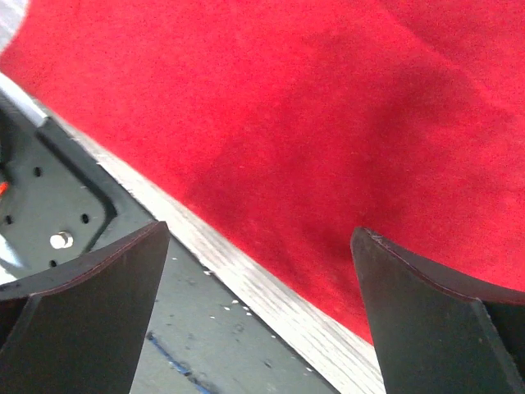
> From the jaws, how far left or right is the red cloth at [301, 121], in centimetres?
Right: 2.1 centimetres.
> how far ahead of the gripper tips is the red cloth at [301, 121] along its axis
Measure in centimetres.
4.4 centimetres.
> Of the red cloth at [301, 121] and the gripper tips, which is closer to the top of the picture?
The red cloth at [301, 121].
